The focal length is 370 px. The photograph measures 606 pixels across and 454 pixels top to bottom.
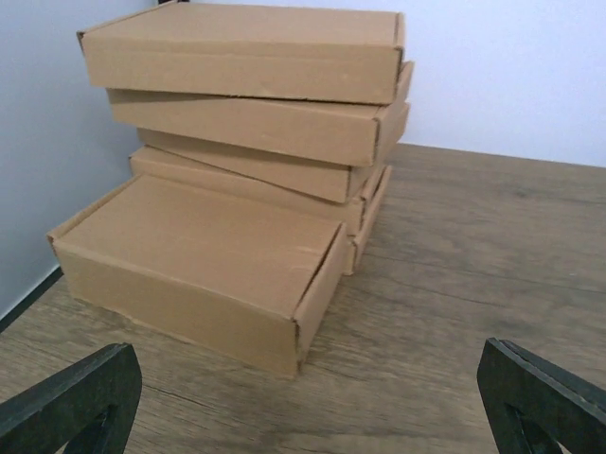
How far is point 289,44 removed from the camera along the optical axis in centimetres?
20.8

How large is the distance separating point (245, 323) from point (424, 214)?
0.224 m

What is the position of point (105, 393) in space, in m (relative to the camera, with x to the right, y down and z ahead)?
(-0.044, 0.036, 0.080)

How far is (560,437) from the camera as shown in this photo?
66mm

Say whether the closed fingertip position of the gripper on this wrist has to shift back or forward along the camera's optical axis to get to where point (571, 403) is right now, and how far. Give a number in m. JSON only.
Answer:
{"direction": "back", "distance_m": 0.032}

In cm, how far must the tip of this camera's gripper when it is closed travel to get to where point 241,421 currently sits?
13.6

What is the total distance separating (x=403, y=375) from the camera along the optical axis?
22.8cm

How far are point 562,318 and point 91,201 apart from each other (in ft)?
1.435

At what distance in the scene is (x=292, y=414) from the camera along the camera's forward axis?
20.8 centimetres

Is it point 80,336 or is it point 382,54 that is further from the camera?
point 80,336

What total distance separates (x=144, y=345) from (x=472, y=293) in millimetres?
238

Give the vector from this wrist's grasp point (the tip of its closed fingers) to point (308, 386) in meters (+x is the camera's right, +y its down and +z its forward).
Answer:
(0.000, 0.059, 0.127)

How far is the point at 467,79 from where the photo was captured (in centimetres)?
45.1

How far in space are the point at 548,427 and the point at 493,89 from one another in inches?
18.58

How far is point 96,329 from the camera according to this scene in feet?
0.827

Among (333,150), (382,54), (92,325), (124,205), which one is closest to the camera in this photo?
(382,54)

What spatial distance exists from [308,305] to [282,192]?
0.097m

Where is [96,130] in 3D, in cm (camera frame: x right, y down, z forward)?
(-21.9, -10.3, 38.2)

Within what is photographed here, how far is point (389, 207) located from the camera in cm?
37.1

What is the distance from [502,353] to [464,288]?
217mm

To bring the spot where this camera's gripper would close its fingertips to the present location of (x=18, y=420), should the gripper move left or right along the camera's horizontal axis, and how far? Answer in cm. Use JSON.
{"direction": "left", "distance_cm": 4.6}

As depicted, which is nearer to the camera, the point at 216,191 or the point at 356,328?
the point at 356,328

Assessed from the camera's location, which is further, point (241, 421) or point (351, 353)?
point (351, 353)

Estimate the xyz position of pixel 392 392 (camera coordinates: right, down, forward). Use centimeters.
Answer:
(5.1, 9.7, 21.9)

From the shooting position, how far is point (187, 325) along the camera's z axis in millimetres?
237

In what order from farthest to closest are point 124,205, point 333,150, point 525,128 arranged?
point 525,128, point 124,205, point 333,150

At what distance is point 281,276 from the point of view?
0.724 ft
